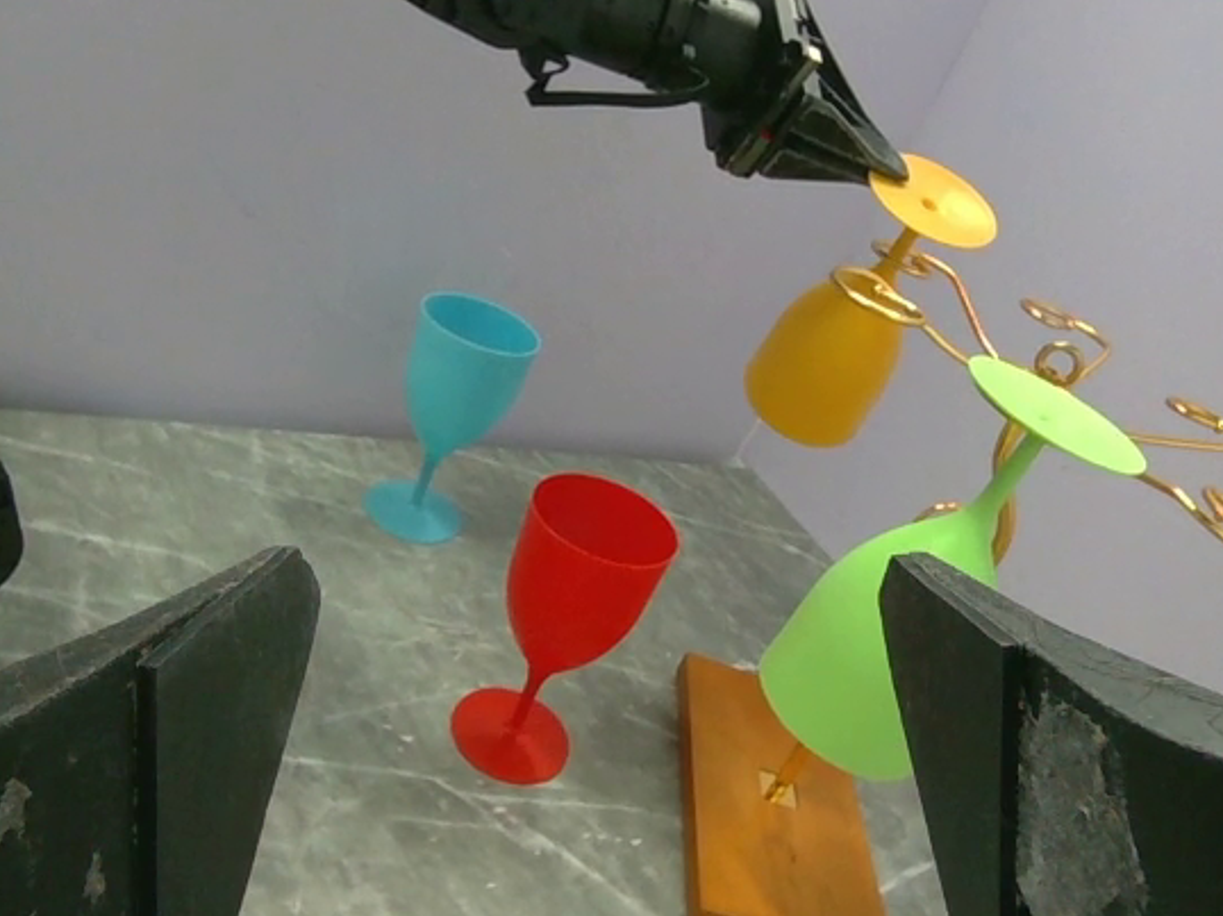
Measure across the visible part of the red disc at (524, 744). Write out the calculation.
Physical size ≈ 7.4 cm
Opposite edges: (454, 709), (564, 764)
Apparent size = sqrt((564 - 454)^2 + (764 - 709)^2) = 123 px
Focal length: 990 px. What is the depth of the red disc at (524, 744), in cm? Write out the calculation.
Depth = focal length * physical size / apparent size = 990 * 7.4 / 123 = 59.6 cm
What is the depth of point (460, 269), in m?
0.789
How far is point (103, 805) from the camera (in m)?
0.091
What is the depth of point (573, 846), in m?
0.548
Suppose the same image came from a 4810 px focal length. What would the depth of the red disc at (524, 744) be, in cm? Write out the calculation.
Depth = focal length * physical size / apparent size = 4810 * 7.4 / 123 = 289.4 cm
